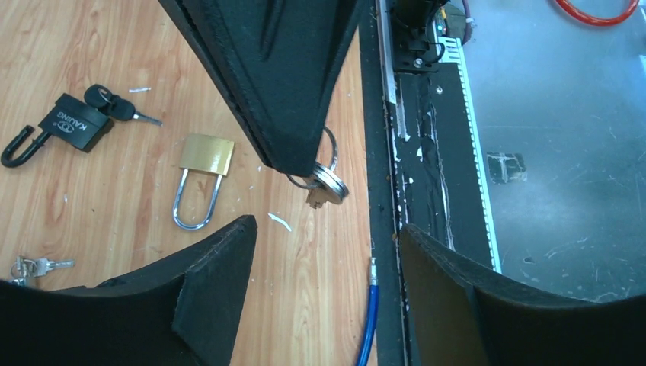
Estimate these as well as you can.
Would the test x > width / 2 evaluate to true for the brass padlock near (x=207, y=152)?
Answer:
no
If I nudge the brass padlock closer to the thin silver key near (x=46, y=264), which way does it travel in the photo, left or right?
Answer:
left
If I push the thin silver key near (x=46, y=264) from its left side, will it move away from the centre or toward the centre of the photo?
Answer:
toward the centre
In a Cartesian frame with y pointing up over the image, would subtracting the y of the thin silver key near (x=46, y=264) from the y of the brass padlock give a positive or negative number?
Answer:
positive
